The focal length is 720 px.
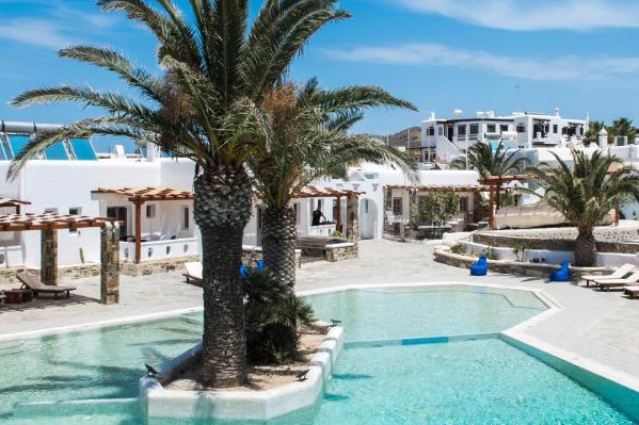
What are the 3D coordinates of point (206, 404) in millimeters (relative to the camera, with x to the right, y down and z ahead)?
(-1683, 2879, 11209)

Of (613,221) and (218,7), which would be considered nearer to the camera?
(218,7)

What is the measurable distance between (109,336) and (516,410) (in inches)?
384

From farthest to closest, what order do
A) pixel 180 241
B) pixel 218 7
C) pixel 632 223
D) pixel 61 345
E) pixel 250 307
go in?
pixel 632 223, pixel 180 241, pixel 61 345, pixel 250 307, pixel 218 7

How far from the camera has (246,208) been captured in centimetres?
1145

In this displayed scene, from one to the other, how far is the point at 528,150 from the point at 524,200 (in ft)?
39.2

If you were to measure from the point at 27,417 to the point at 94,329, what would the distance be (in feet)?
19.4

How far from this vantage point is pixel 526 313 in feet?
61.7

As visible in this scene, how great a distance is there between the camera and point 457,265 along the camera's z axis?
88.8 feet

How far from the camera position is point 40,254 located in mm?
25094

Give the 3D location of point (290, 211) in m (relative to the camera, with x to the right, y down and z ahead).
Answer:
(-0.59, -0.03, 15.17)

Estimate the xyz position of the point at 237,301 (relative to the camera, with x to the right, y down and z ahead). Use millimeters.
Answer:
(-1289, 1413, 11699)

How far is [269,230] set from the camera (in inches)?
594

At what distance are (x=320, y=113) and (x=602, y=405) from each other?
669 cm

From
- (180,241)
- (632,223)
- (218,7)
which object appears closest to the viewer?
(218,7)

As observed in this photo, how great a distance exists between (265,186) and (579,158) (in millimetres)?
13767

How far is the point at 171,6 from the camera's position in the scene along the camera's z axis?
37.8 feet

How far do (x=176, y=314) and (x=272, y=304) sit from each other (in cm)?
580

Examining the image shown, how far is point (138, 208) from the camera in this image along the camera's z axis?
25.4 metres

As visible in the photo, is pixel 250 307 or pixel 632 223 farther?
pixel 632 223

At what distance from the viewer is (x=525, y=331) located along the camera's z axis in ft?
52.2

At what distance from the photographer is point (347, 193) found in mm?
33291
